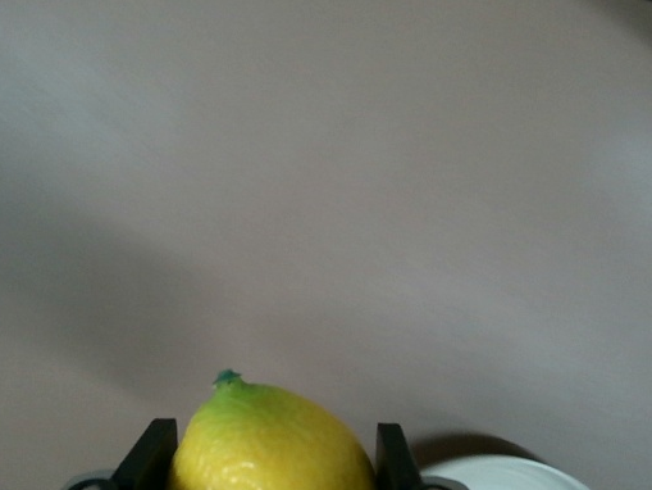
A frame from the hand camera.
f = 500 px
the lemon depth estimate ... 113 millimetres.
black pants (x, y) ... Not in this picture.
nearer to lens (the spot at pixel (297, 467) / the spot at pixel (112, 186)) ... The spot at pixel (297, 467).
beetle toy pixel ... Can't see any beetle toy.
